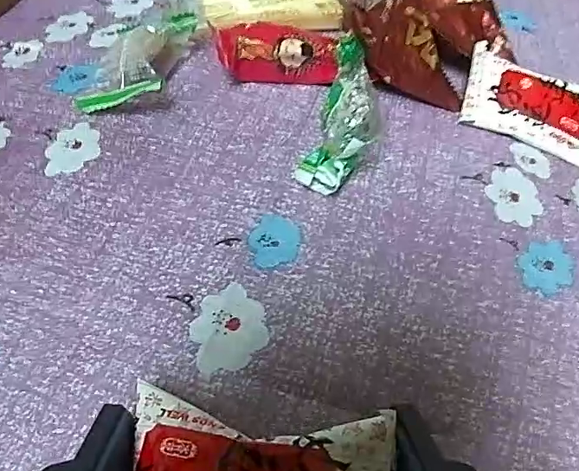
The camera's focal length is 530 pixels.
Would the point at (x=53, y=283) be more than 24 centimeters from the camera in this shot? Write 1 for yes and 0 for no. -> 0
